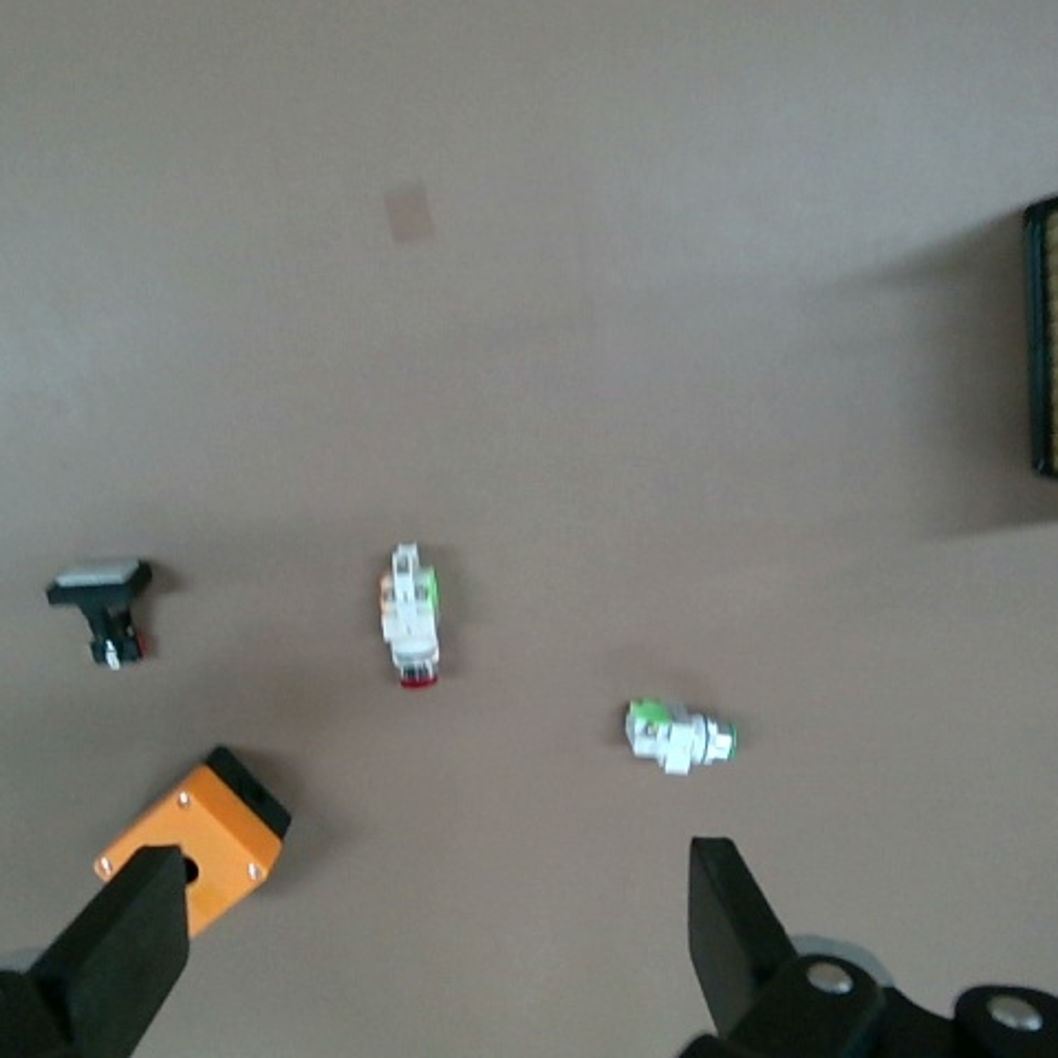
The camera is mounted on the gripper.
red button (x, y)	(419, 684)
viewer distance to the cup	Cup not visible.
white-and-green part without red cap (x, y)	(677, 735)
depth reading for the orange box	19.2 inches.
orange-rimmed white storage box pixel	Not in the image.
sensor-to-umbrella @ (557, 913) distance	Can't see any umbrella.
